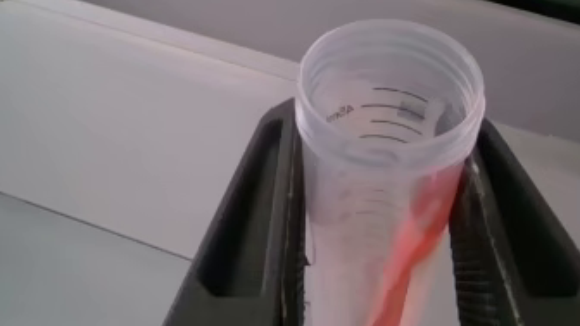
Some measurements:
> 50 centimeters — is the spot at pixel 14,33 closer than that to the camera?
Nope
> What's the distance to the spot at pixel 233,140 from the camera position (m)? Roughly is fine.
Around 0.87 meters
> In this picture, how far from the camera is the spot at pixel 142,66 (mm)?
Around 839 millimeters
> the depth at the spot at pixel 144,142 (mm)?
Around 930 millimeters
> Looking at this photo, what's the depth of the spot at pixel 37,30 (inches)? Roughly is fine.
Around 34 inches
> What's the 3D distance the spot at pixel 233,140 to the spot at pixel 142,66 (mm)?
Around 175 millimeters
